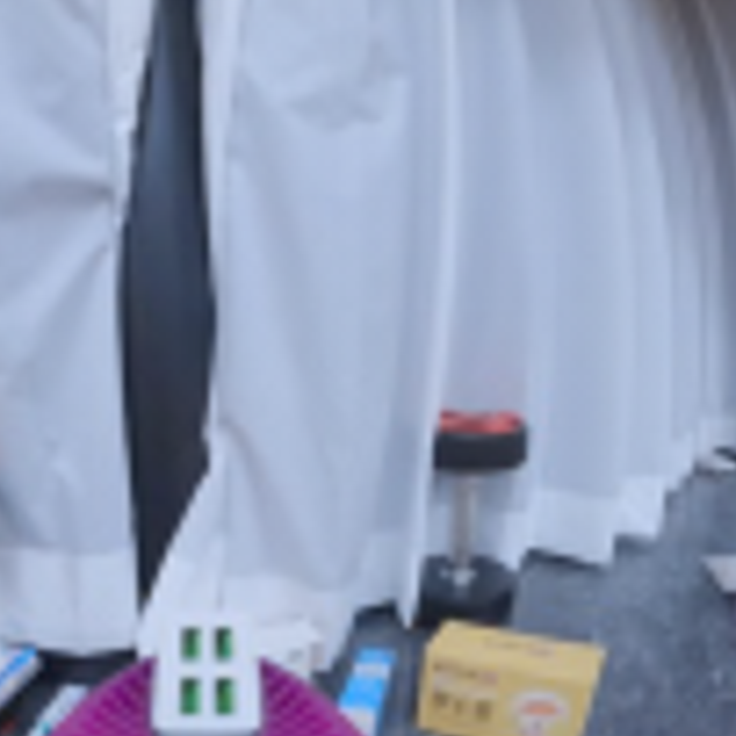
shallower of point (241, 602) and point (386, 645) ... point (241, 602)
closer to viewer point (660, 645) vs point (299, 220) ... point (299, 220)
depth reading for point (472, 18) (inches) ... 30.3
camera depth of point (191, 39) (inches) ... 22.8
